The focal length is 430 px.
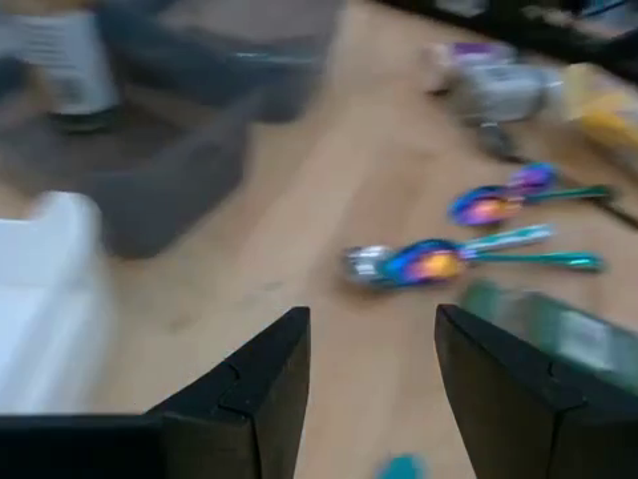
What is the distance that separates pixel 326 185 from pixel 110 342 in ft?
0.611

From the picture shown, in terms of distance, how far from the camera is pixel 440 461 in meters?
0.216

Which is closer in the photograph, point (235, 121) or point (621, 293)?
point (235, 121)

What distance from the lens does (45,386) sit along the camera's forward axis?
0.175 meters

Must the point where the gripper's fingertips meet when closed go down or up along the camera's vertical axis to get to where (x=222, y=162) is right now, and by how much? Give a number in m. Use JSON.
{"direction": "up", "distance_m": 0.071}

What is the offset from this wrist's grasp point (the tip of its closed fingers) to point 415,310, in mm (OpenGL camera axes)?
(49, -25, -165)

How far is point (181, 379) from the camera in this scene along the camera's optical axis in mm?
228

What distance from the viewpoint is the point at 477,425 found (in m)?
0.081

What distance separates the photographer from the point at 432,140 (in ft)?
1.307

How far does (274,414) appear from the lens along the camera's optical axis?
6.8 cm

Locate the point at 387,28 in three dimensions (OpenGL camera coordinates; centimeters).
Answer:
(8.6, 26.5, -53.9)

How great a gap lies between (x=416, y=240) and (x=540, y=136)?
0.214 metres

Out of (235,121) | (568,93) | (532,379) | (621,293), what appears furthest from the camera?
(568,93)

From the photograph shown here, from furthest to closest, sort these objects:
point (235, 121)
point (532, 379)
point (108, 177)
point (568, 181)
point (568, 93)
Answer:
1. point (568, 93)
2. point (568, 181)
3. point (235, 121)
4. point (108, 177)
5. point (532, 379)

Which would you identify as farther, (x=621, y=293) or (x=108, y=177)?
(x=621, y=293)

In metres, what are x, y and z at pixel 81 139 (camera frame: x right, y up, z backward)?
(-0.183, 0.078, -0.337)

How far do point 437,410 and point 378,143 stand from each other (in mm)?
236

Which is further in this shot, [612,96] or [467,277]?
[612,96]

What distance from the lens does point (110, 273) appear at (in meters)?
0.265

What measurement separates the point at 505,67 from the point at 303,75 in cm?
21.1

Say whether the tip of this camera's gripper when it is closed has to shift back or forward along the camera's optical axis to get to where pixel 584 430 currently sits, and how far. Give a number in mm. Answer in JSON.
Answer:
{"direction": "back", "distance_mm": 57}

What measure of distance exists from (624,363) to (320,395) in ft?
0.521

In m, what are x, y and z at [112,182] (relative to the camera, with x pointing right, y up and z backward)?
(-0.101, 0.028, -0.214)

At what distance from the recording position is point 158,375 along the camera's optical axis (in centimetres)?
22.7

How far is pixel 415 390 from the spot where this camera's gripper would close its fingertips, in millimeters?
151

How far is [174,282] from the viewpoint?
0.874ft

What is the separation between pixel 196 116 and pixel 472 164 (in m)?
0.239
